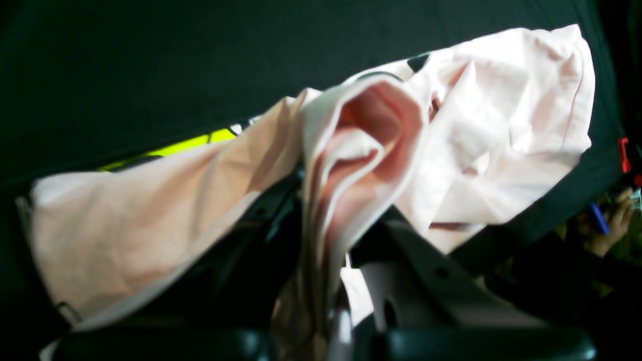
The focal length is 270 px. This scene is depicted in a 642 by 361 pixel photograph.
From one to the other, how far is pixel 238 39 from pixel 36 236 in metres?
0.149

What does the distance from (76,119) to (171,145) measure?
0.149 feet

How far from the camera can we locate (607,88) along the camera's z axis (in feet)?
1.200

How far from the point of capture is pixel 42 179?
133 millimetres

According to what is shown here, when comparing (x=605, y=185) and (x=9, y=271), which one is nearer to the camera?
(x=9, y=271)

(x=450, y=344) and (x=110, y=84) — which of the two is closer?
(x=450, y=344)

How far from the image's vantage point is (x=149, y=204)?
0.135m

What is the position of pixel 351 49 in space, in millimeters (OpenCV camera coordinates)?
(20, -101, 204)

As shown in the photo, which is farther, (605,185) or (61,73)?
(605,185)

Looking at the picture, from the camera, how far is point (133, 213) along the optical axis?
0.132 meters

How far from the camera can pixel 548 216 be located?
0.313 meters

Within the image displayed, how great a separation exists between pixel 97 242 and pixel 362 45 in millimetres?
207

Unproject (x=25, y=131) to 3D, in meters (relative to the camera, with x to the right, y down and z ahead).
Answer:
(-0.148, -0.026, 0.132)

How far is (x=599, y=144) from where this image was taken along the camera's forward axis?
362 millimetres

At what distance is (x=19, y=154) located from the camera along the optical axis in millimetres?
131

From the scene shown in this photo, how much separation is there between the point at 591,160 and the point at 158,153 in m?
0.488

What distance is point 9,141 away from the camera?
0.424ft
